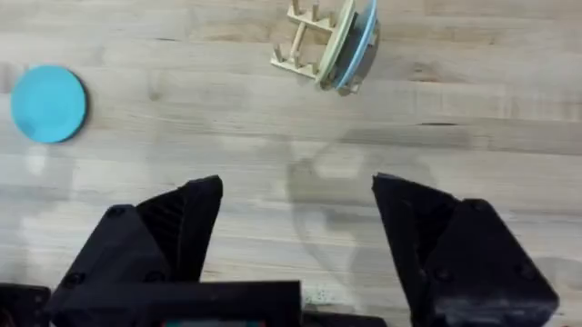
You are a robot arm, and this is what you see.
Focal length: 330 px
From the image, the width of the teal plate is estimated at 0.119 m.
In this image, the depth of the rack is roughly 0.469 m.
